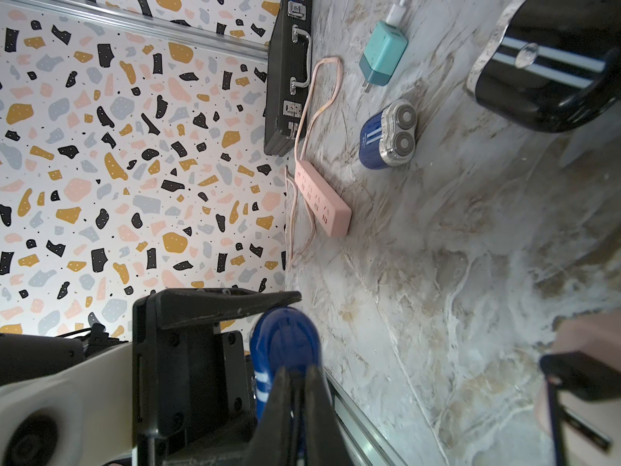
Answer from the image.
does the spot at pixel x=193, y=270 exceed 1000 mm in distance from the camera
no
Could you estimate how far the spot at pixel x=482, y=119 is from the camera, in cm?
Roughly 19.6 cm from the viewpoint.
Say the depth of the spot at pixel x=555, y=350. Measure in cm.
The spot at pixel x=555, y=350 sits about 9.0 cm away.
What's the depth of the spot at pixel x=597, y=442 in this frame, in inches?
It's roughly 3.2 in from the lens.
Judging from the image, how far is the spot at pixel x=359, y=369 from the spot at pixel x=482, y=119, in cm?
The distance is about 29.0 cm.
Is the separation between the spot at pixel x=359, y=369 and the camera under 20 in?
yes
